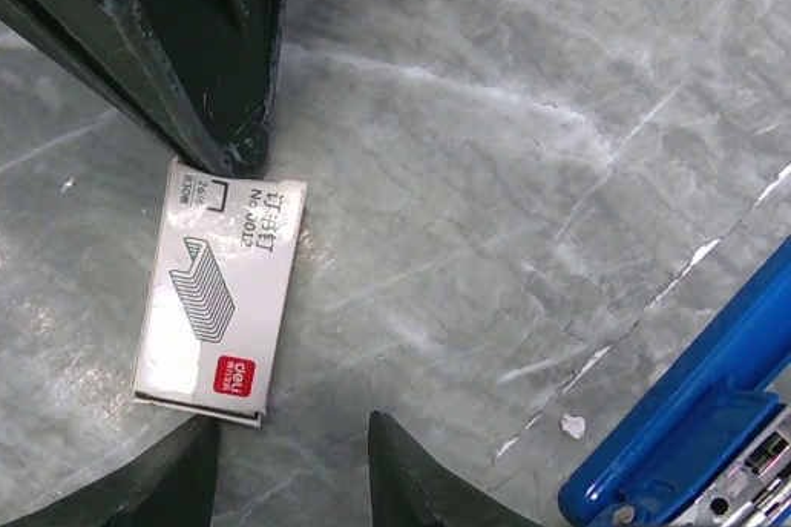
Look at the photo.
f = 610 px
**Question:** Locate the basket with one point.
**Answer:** This photo doesn't show any basket.

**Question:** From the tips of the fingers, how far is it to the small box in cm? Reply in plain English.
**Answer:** Straight-line range from the fingertips to the small box: 3.8 centimeters.

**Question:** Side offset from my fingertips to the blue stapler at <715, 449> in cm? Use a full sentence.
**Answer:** In the left-right direction, the blue stapler at <715, 449> is displaced from the claw by 9.3 centimeters to the right.

